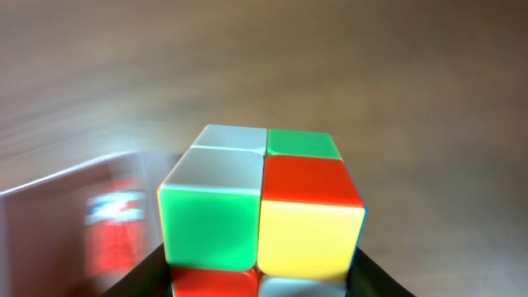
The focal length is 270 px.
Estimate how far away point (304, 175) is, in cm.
7.5
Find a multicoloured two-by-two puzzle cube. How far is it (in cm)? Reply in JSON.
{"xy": [262, 211], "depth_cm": 6.5}
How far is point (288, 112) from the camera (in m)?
0.32
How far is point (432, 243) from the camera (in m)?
0.27
